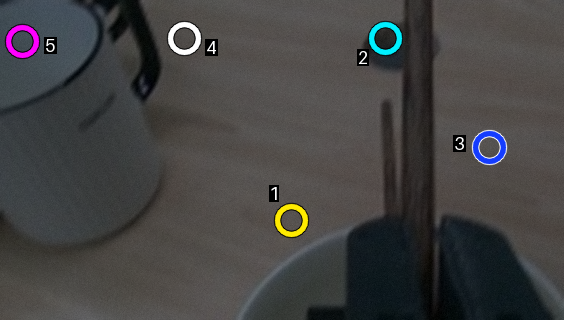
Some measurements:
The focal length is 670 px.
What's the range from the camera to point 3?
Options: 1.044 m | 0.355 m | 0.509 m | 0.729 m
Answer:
0.355 m
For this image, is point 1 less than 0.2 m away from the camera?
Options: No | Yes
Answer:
No
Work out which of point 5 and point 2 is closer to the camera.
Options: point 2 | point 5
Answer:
point 5
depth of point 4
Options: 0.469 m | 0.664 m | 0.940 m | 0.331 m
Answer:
0.469 m
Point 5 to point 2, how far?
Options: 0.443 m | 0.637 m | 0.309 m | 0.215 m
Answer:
0.215 m
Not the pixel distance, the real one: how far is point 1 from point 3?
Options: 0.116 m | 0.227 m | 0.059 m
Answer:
0.116 m
